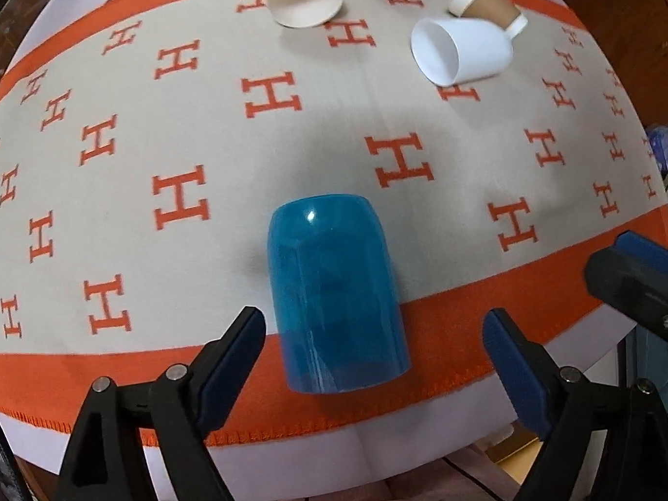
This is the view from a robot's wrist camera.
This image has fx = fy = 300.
Query: What's the camera depth reading for the orange-edged cloth? Reply in plain English.
Result: Approximately 20.3 centimetres.
Query: Quick one: is the blue cup under 10 centimetres wide?
Result: yep
Query: distance camera the blue cup
Reply in plain English.
Result: About 14.4 centimetres from the camera.
